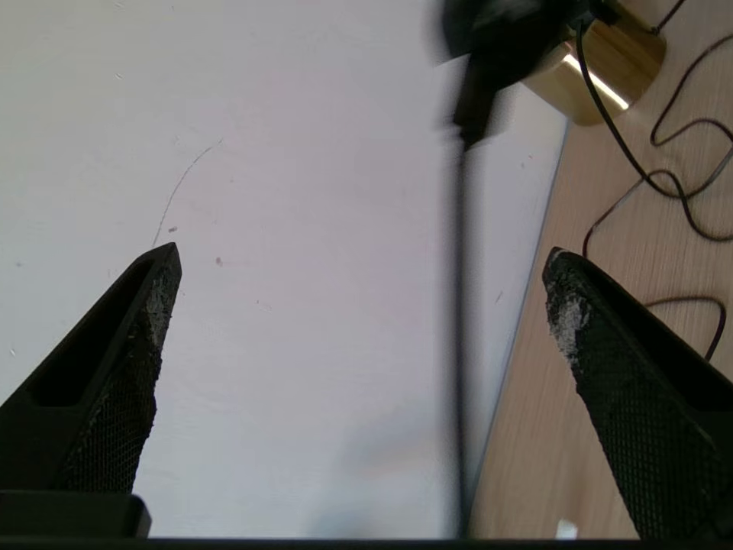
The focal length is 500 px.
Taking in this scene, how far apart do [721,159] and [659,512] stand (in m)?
0.476

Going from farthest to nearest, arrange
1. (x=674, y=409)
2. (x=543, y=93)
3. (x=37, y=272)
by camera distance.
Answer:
(x=543, y=93) > (x=37, y=272) > (x=674, y=409)

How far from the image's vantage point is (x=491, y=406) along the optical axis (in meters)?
0.549

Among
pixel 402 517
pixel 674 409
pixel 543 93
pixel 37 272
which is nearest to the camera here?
pixel 674 409

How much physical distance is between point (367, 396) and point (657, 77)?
46.1 centimetres

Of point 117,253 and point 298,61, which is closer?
point 117,253

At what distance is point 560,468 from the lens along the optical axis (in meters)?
0.461

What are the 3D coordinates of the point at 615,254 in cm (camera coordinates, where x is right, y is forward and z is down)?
(24.4, 51.1, -1.9)

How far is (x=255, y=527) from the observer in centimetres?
43.0

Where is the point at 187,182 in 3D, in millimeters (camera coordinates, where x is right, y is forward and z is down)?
(-173, 463, -88)

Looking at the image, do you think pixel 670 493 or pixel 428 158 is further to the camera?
pixel 428 158

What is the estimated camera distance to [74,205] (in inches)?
16.45

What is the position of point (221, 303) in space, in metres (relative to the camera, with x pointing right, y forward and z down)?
(-0.138, 0.454, 0.028)

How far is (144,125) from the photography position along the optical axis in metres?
0.456

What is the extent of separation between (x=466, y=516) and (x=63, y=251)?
0.470 metres

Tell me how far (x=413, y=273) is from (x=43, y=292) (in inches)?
14.02

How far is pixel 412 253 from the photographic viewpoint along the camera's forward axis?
0.543m

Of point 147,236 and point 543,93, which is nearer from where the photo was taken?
point 147,236

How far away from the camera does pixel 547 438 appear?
1.595 ft

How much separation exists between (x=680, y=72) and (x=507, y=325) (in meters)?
0.315

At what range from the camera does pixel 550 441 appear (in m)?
0.481

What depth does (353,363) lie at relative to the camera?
49.4cm

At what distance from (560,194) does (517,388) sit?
0.240 metres
